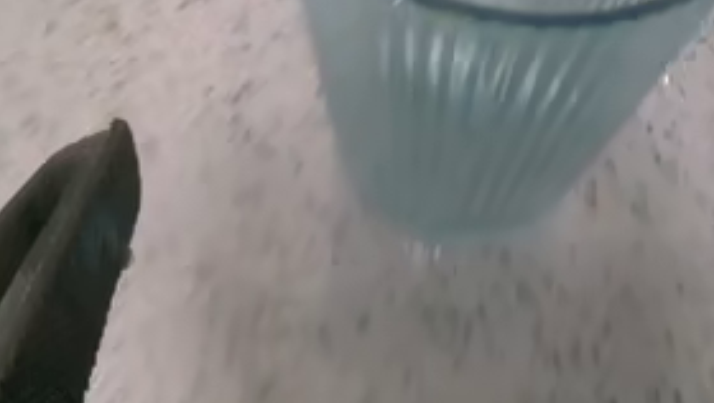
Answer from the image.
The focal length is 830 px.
Operator: Estimate depth: pixel (154,110).
1: 6.5 centimetres
2: 23.2 centimetres
3: 12.3 centimetres
Robot: 2
Operator: Give me the direct distance from pixel (179,128) to pixel (154,110).
Robot: 0.9 centimetres
Operator: Would you say pixel (549,161) is behind pixel (654,6), depth-wise, from the camera's view?
1: No
2: Yes
Robot: 2
Operator: Which one is deeper in the image, pixel (179,128) or pixel (419,128)?
1: pixel (179,128)
2: pixel (419,128)
Robot: 1
Operator: Compute the depth of pixel (251,57) in camera coordinates.
1: 84.8 centimetres
2: 23.8 centimetres
3: 55.5 centimetres
4: 36.4 centimetres
Robot: 2
